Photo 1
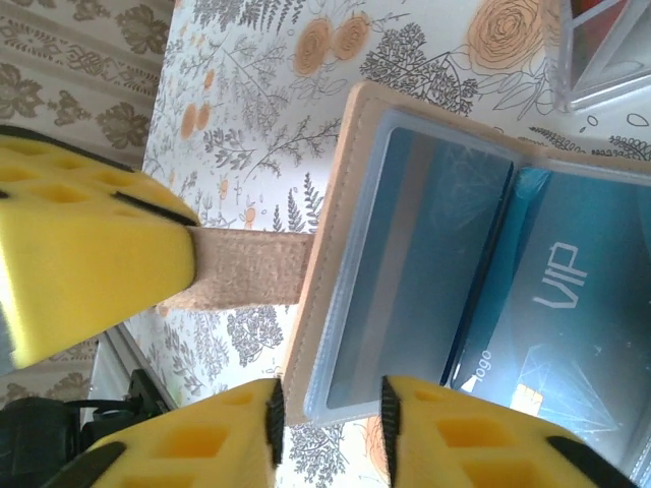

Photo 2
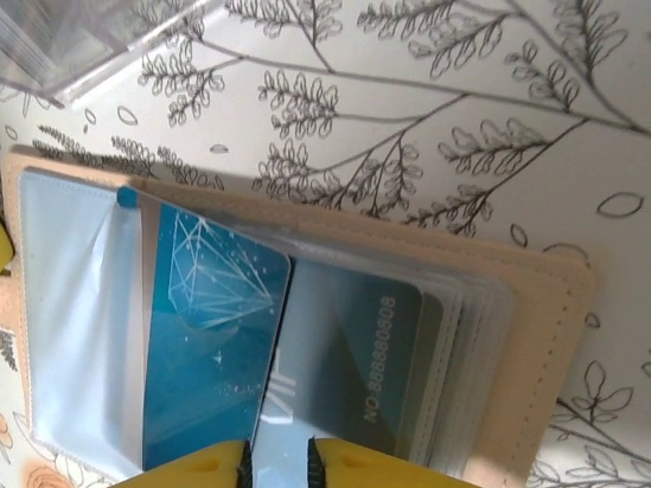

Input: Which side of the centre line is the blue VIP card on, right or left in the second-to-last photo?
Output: Right.
